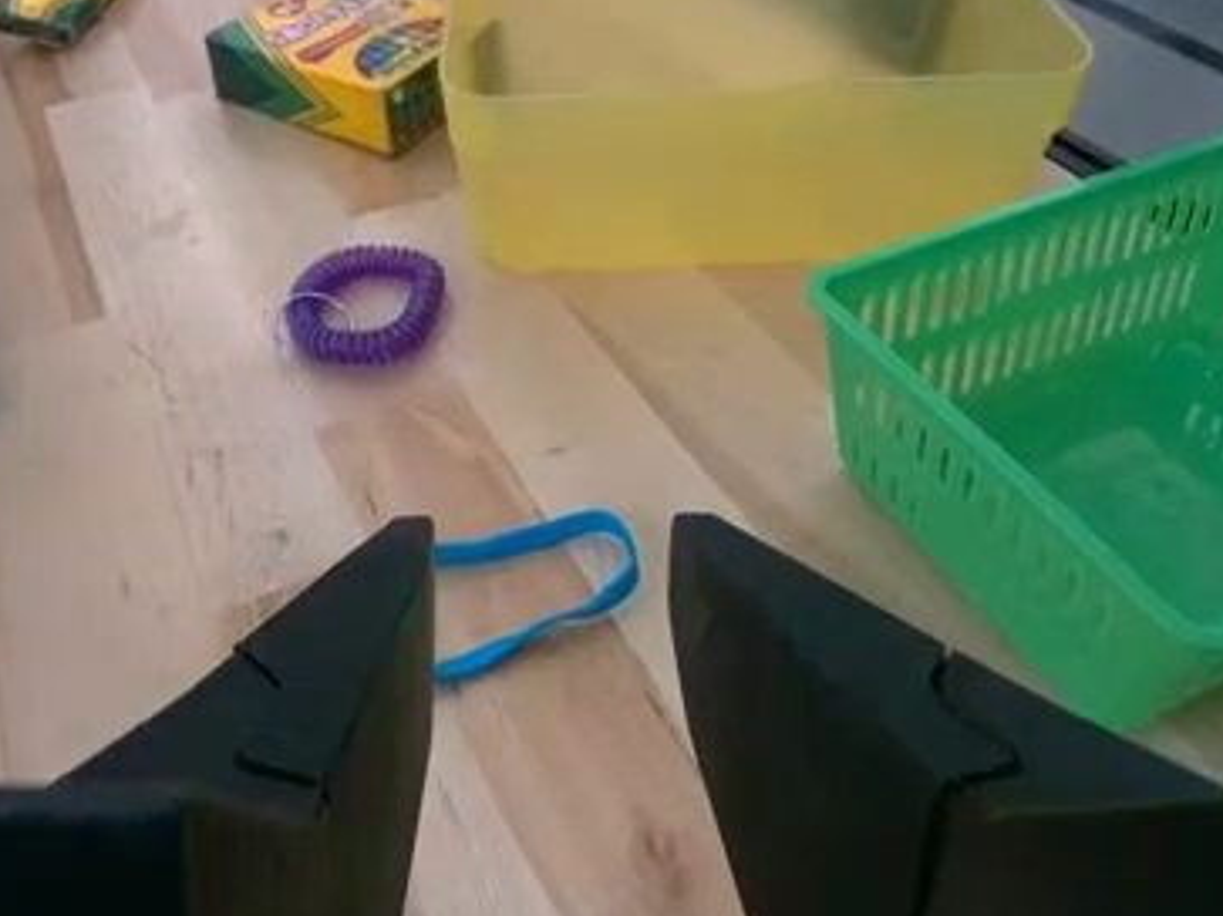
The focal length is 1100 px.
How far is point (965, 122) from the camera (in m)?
0.31
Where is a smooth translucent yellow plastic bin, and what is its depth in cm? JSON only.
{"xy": [753, 122], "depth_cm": 30.9}
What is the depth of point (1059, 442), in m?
0.29
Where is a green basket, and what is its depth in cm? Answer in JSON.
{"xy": [1177, 385], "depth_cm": 30.1}
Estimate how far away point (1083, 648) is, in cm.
21.1
